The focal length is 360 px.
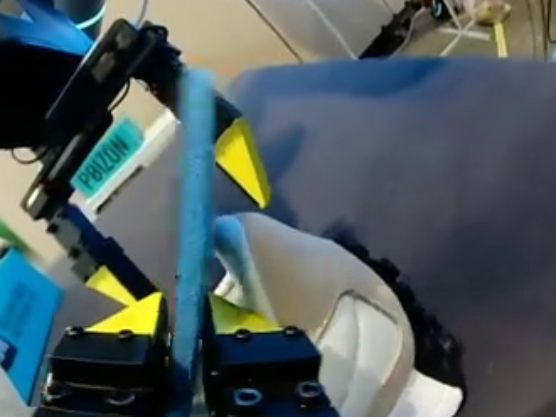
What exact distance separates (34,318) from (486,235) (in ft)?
2.086

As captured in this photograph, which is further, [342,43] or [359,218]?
[342,43]

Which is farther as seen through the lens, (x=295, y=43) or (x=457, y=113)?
(x=295, y=43)

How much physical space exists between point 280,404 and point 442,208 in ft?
0.577

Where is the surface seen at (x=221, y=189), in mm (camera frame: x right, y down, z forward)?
(-73, -24, 460)

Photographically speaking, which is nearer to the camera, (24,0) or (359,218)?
(24,0)

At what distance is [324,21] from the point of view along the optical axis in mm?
1849

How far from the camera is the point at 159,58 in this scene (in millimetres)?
150

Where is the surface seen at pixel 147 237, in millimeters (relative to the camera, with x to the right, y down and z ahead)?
(-199, 47, 523)

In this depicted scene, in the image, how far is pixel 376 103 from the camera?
34.4 centimetres

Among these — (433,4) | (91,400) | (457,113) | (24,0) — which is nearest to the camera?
(91,400)

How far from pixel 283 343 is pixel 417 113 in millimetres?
258

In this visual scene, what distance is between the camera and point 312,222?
29.2 cm

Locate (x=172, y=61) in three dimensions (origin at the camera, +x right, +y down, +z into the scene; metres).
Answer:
(-0.048, -0.069, 0.153)

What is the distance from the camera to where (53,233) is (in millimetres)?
180

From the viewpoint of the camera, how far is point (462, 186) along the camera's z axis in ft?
0.684

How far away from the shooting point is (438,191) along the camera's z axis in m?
0.221

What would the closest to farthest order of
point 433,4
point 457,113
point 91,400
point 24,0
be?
point 91,400 → point 24,0 → point 457,113 → point 433,4

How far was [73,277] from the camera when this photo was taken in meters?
0.647

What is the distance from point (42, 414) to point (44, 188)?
15.6 cm

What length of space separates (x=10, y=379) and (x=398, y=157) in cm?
53.9

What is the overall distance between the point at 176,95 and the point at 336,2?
228.0 centimetres

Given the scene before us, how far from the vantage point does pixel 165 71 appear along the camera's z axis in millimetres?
154
